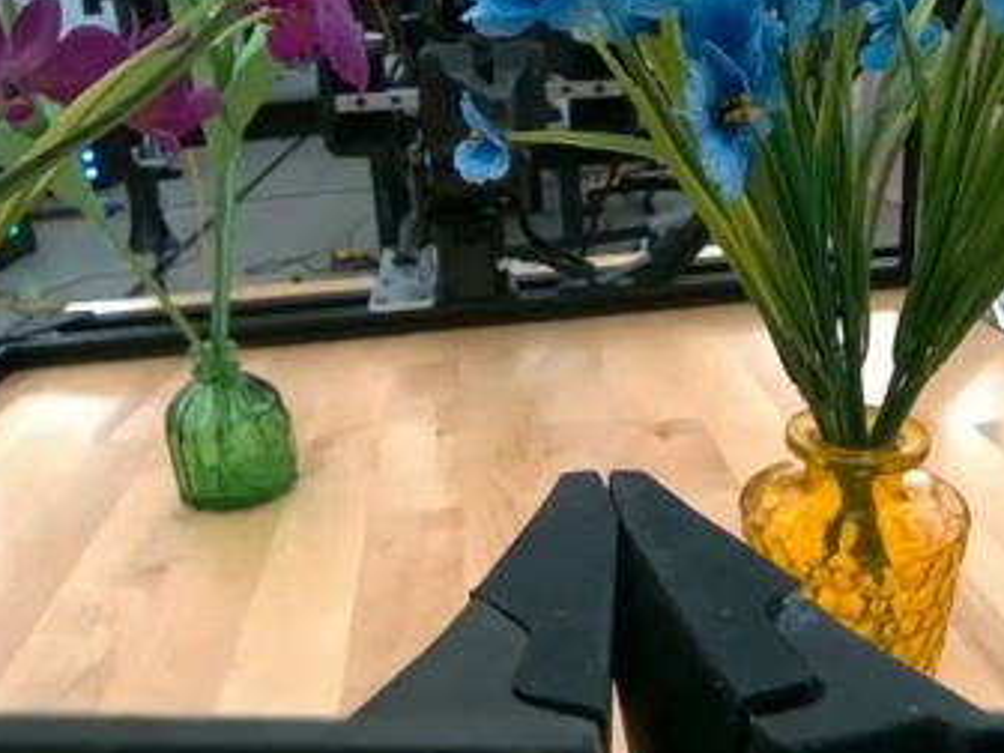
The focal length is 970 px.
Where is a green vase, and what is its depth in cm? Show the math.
Pixel: (228, 419)
Edge pixels: (231, 351), (231, 509)
Size in pixels = 509 - 351 = 158 px
Actual size ~ 8.4 cm
Distance from the camera = focal length * actual size / size in pixels = 970 * 8.4 / 158 = 51.6 cm
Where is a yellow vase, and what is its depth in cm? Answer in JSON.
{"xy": [853, 518], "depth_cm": 30.5}
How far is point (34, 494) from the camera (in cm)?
54.6
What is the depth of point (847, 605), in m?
0.30
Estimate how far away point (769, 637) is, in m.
0.07
